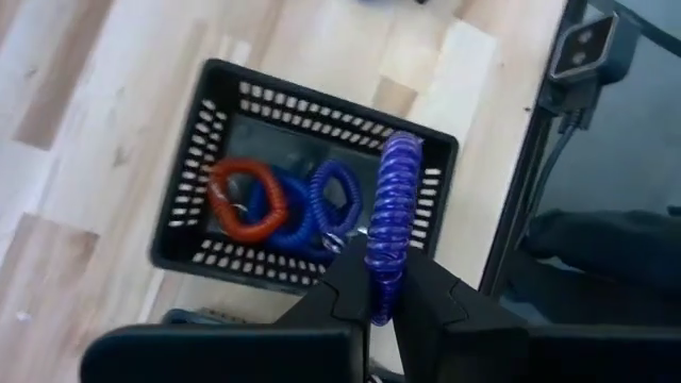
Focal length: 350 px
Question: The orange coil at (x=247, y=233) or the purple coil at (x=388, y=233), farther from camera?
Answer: orange coil

